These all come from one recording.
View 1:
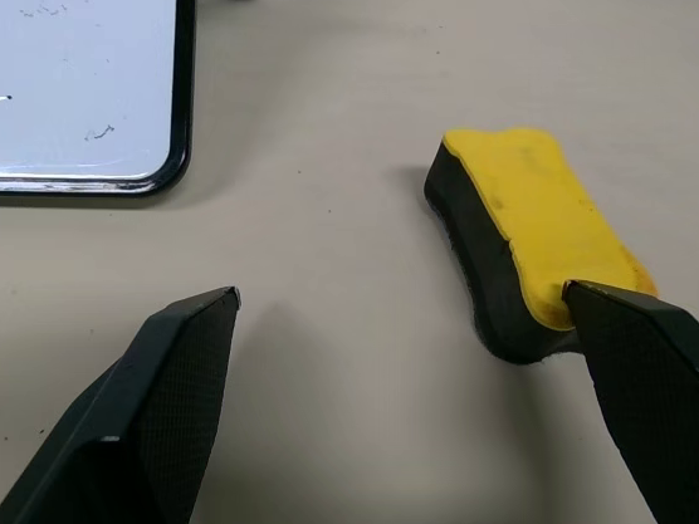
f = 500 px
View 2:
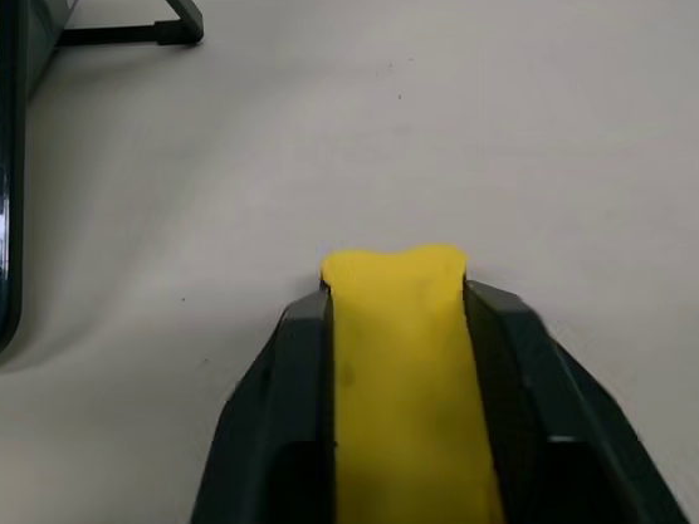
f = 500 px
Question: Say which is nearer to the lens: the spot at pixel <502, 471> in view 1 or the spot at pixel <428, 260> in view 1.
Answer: the spot at pixel <502, 471> in view 1

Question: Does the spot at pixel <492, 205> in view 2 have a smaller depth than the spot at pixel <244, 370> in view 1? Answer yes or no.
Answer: no

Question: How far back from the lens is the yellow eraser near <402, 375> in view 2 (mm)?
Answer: about 89 millimetres

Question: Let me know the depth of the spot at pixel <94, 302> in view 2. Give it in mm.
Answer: about 115 millimetres

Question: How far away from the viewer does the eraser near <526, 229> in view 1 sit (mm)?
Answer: about 114 millimetres

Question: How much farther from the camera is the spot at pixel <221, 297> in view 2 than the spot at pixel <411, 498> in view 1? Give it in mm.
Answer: 23 millimetres

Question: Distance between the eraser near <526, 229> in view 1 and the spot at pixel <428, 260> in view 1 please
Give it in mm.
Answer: about 29 millimetres

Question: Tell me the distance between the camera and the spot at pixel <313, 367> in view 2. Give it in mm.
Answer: about 68 millimetres

